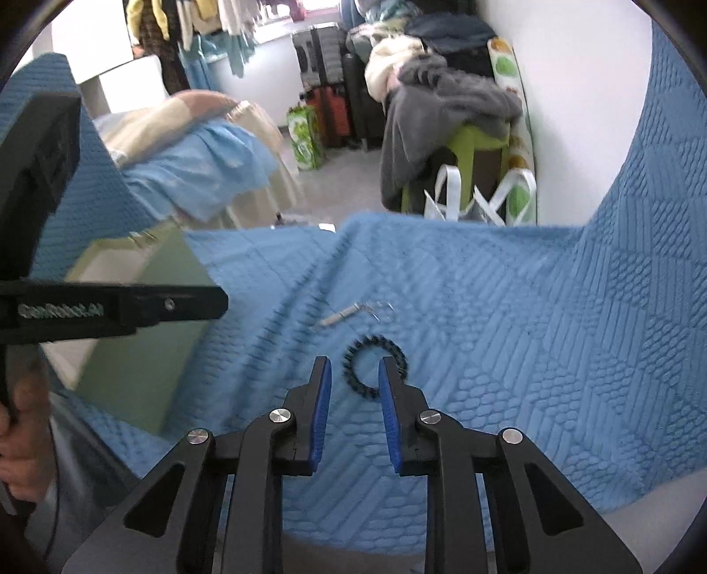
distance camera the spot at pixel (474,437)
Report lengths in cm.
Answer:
I'd estimate 6.8 centimetres.
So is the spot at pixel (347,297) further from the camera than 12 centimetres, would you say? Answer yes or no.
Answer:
yes
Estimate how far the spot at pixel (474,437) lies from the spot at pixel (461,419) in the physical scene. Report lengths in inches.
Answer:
About 5.2 inches, straight-line.
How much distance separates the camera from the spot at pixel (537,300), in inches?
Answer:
9.3 inches, roughly.
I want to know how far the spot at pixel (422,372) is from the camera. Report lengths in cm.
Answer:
The spot at pixel (422,372) sits about 20.8 centimetres away.
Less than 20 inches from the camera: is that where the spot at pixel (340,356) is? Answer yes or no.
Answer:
yes
